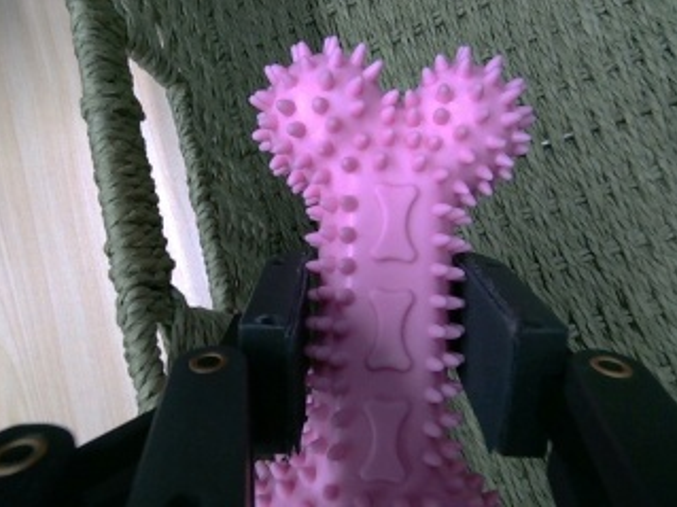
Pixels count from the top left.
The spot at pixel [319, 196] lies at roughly 8 centimetres from the camera.
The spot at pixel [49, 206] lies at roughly 25 centimetres from the camera.
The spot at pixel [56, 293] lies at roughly 24 centimetres from the camera.
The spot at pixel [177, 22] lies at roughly 18 centimetres from the camera.
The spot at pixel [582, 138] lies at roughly 19 centimetres from the camera.
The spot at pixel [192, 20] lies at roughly 20 centimetres from the camera.
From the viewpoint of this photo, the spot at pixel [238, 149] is 21 centimetres away.
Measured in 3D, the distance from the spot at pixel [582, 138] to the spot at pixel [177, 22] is 17 centimetres.
